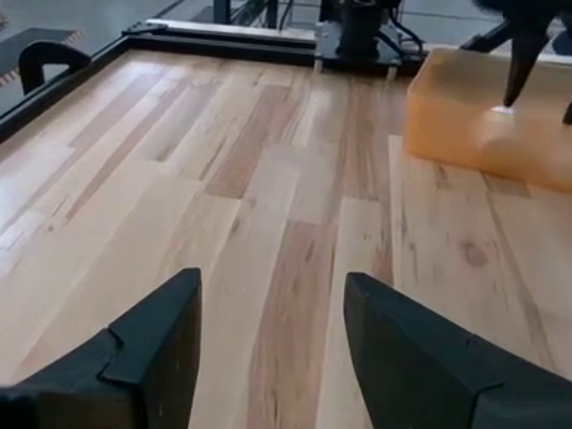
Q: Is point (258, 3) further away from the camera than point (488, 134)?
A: yes
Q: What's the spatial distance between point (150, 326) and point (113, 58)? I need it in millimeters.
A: 723 millimetres
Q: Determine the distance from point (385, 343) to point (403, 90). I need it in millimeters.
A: 639 millimetres
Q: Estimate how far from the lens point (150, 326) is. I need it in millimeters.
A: 75 millimetres
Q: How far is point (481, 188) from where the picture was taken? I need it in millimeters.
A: 479 millimetres
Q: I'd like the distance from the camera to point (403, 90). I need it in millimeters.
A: 677 millimetres
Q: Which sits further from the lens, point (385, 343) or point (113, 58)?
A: point (113, 58)
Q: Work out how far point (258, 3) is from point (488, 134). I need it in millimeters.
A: 1970 millimetres
